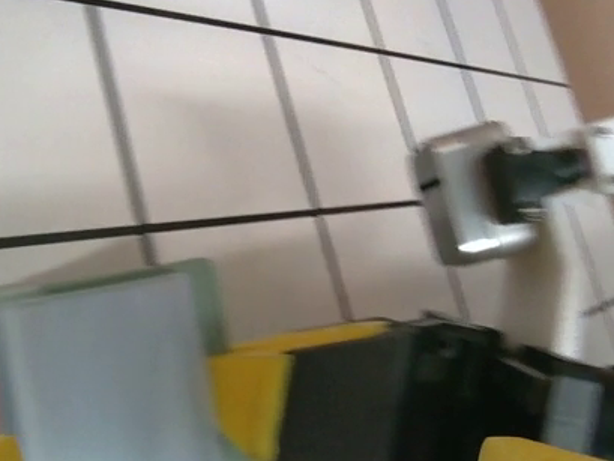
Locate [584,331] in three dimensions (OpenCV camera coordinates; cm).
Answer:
(20.6, 7.6, 46.5)

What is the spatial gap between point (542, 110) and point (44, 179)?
1.472 feet

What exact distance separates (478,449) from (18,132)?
0.181m

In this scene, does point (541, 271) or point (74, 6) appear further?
point (74, 6)

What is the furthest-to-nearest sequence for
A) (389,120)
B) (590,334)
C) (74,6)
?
(590,334) → (389,120) → (74,6)

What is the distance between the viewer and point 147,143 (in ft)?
0.786

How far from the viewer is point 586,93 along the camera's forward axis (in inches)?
24.31

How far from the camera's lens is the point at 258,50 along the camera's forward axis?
0.996ft

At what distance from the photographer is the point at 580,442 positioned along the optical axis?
0.148 m

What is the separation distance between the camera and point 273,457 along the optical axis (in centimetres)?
17.0

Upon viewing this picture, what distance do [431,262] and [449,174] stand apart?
0.176 meters

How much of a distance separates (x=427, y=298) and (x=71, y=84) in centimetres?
21.7

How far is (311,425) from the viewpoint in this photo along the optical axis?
0.554 feet

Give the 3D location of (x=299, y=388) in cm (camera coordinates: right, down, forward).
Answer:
(-0.2, 4.5, 17.0)

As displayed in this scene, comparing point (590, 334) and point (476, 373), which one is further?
point (590, 334)

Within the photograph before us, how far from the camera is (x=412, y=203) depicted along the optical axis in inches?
14.02

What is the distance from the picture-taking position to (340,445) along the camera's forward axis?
0.550ft
